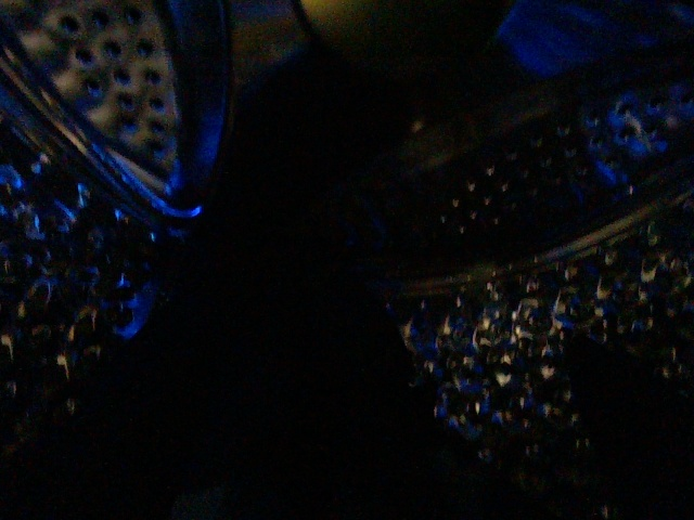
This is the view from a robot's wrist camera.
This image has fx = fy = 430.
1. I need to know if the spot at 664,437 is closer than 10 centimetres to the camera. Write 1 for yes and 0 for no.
1
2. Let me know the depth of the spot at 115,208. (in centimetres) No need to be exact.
29 centimetres
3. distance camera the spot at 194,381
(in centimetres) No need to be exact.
9 centimetres
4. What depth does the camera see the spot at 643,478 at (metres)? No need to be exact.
0.08 metres
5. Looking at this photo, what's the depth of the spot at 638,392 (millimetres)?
79 millimetres
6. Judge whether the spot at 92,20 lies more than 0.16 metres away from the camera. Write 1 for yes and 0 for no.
1
